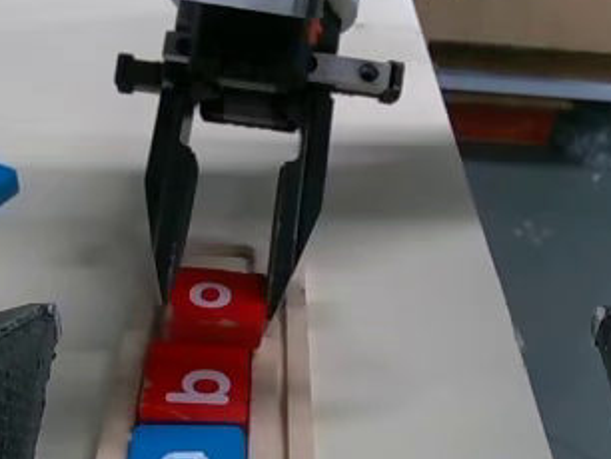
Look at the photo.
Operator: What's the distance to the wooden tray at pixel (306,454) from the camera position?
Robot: The depth of the wooden tray at pixel (306,454) is 21.9 cm.
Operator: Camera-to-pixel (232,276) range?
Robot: The distance from the camera to pixel (232,276) is 26.4 cm.
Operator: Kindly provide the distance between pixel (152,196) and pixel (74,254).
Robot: Measured in 3D, the distance from pixel (152,196) to pixel (74,254) is 5.7 cm.
